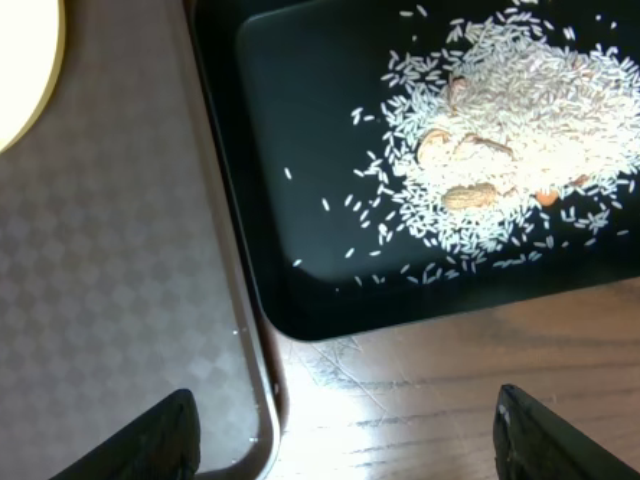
left or right for the black tray at pixel 312,216

From what I can see, left.

find the forward offset of the black tray at pixel 312,216 from the fingertips along the gripper's axis

18.2 centimetres in the pointing direction.

